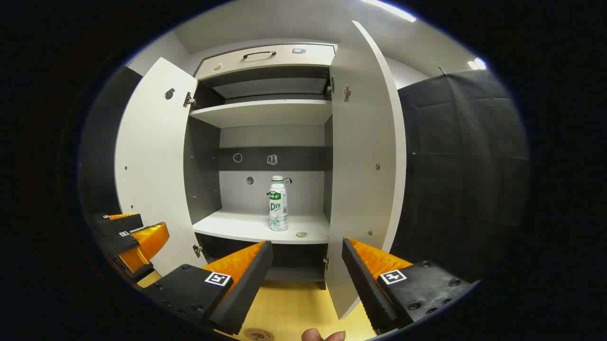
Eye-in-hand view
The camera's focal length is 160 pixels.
Prompt: Range to the spot at pixel 218,222 in meters?
Response: 0.492 m.

Prompt: how far is it the spot at pixel 237,153 to the spot at pixel 209,165
Give it in meters.
Response: 0.153 m.

Prompt: What is the distance between the spot at pixel 298,80 and the spot at pixel 401,78, measured point to point in meters?
Response: 1.595 m.

Prompt: Find the distance between the spot at pixel 218,222 and the spot at pixel 429,204. Give it in meters.
Response: 1.159 m.

Prompt: Between the spot at pixel 429,204 and the spot at pixel 401,78, which is at greater depth?
Response: The spot at pixel 401,78.

Prompt: Is the camera more than 0.7 m away from the spot at pixel 298,80? Yes or no?
Response: No.

